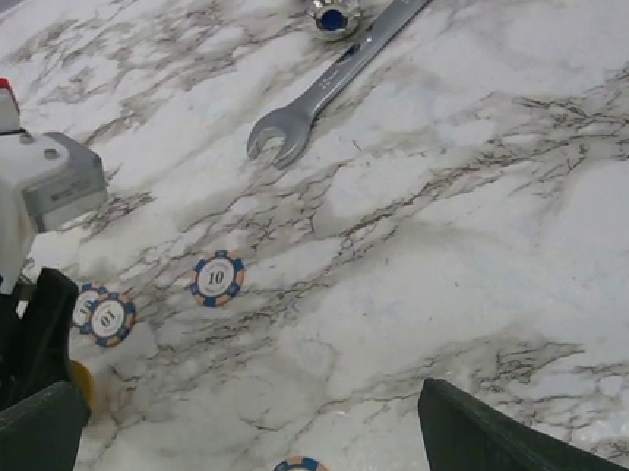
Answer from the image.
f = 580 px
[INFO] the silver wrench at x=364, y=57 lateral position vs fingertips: right 71 mm
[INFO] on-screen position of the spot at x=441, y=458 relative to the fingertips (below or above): below
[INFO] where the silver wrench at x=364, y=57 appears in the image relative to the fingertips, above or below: above
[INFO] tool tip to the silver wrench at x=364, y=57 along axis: 306 mm
